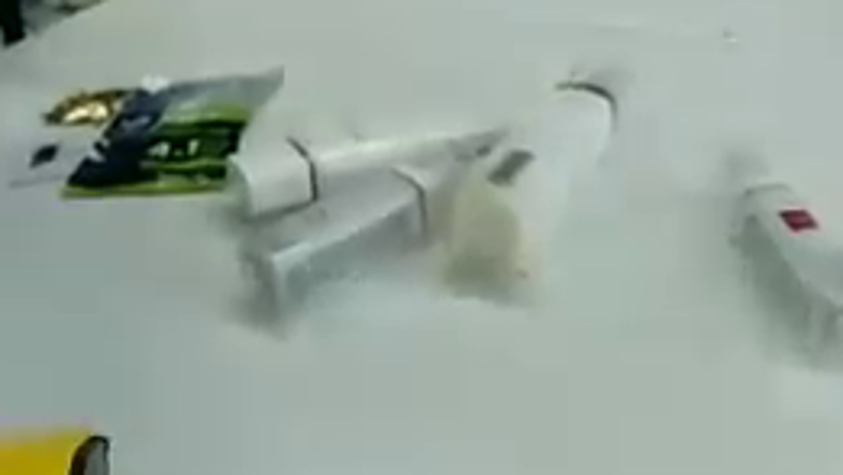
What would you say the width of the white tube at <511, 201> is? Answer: 42 millimeters
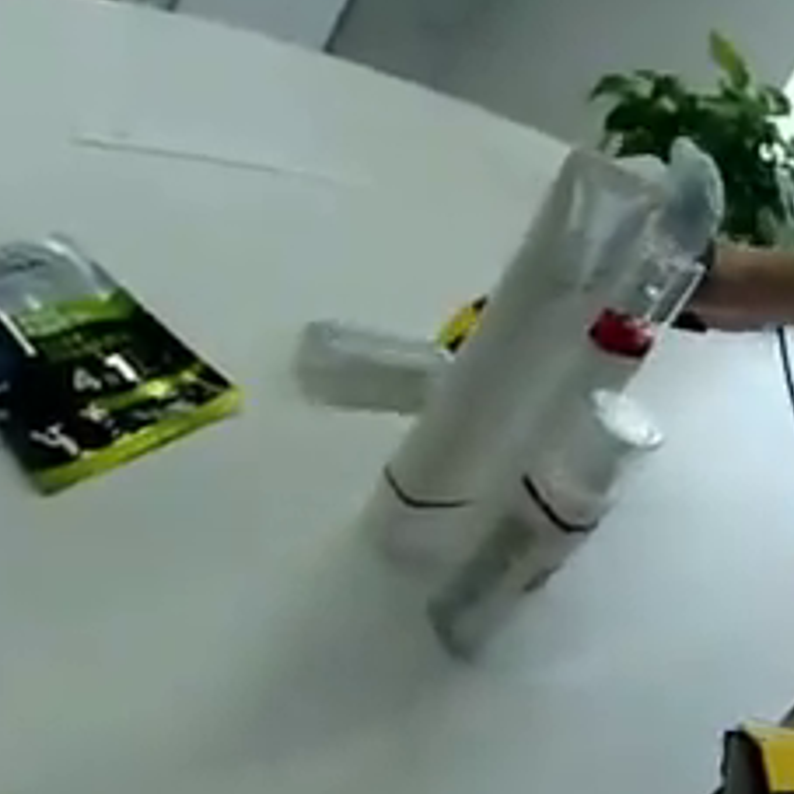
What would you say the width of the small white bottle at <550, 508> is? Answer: 32 millimeters
